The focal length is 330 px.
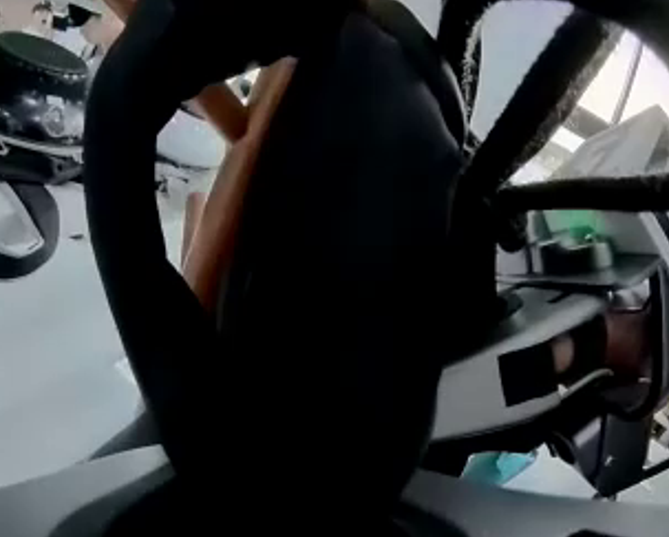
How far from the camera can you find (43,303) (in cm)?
73.9

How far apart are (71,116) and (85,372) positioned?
0.64m

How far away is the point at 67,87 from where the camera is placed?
0.41 m

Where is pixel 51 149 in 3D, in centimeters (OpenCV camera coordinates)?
(-43.5, -20.0, 39.4)

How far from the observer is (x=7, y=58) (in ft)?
1.06

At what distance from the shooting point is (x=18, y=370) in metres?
0.56

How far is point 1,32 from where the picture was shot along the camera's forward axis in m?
0.34

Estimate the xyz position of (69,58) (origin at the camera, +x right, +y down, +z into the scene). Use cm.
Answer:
(-47.8, -41.8, 45.0)

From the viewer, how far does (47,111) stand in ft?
1.25

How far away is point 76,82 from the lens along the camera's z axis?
43.8cm

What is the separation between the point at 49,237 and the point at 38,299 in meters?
0.64

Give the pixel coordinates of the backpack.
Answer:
[319,292]

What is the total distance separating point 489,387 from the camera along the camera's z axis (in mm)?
99
